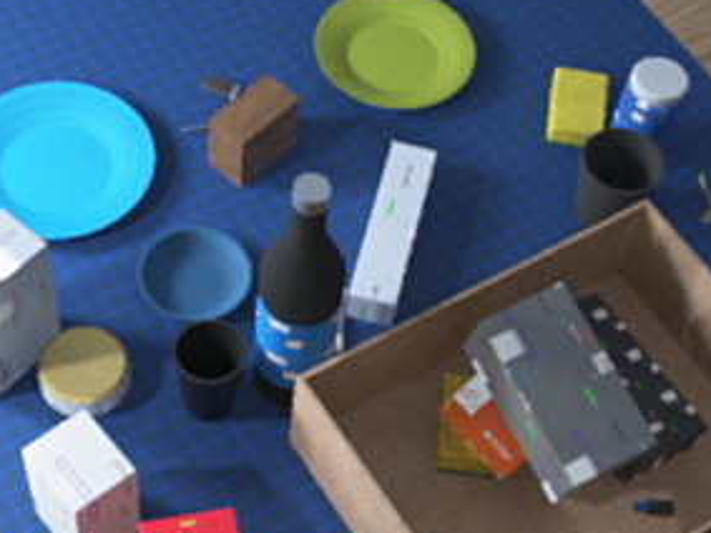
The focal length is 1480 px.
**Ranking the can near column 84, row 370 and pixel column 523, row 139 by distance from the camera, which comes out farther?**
pixel column 523, row 139

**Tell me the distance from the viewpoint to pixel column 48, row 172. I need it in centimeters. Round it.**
155 cm

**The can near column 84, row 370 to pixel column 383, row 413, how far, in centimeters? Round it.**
29 cm

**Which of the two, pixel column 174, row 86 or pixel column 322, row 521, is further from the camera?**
pixel column 174, row 86

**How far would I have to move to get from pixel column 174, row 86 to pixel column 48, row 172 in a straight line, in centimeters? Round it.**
18 cm

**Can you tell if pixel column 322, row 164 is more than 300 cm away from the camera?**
no

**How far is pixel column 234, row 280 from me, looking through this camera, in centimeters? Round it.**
149 cm

